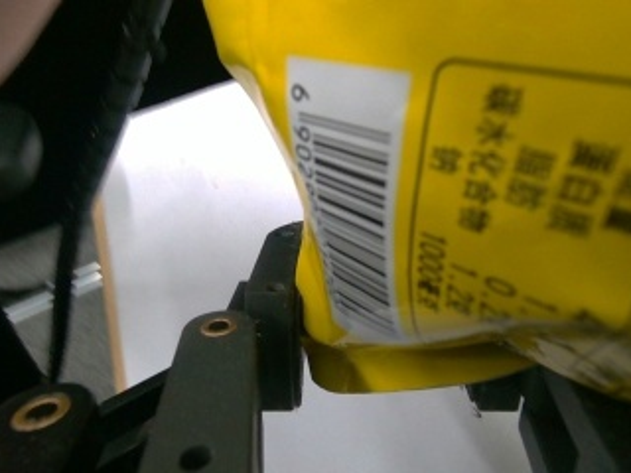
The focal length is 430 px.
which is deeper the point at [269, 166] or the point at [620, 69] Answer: The point at [269, 166].
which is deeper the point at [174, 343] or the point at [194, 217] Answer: The point at [194, 217].
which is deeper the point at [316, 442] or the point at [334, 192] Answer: The point at [316, 442].
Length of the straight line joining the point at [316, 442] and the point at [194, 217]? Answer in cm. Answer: 15.1 cm.
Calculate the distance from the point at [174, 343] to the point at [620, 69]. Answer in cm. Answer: 20.0 cm.
